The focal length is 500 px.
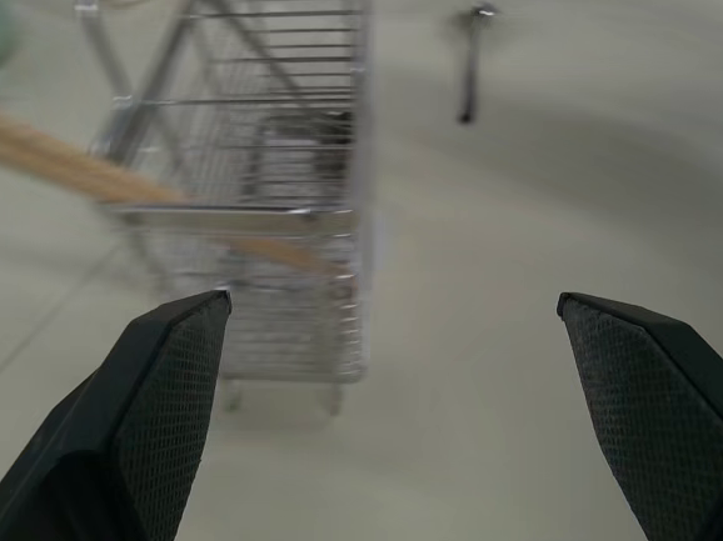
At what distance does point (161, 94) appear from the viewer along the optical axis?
0.665 feet

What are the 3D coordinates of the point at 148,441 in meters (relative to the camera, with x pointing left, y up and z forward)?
(0.028, -0.022, 0.063)

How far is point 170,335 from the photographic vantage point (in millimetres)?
73

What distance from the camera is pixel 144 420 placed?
6.3 cm

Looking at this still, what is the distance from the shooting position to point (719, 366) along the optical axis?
6.8cm

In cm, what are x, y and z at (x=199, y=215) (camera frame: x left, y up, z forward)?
(5.2, 1.8, 15.9)

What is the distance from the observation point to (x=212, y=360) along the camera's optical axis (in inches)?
3.61

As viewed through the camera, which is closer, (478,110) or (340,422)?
(340,422)

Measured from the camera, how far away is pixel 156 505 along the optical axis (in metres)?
0.07

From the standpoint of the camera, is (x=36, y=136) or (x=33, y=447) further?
(x=36, y=136)

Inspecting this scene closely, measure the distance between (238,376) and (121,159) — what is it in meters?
0.12

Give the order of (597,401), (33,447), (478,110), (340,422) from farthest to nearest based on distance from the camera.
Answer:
(478,110) > (340,422) > (597,401) > (33,447)

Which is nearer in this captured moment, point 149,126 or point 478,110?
point 149,126

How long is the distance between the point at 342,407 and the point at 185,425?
0.568 feet

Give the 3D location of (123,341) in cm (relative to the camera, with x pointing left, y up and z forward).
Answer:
(3.5, -1.0, 7.1)

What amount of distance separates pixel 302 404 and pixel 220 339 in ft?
0.51

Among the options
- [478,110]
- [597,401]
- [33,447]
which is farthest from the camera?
[478,110]

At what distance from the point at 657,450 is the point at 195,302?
78 millimetres

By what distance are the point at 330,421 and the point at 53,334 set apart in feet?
0.59

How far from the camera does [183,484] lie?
2.92 inches

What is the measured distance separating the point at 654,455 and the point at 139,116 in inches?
7.58

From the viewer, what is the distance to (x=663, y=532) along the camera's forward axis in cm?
7.0

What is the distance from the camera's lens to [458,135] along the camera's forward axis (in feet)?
1.18
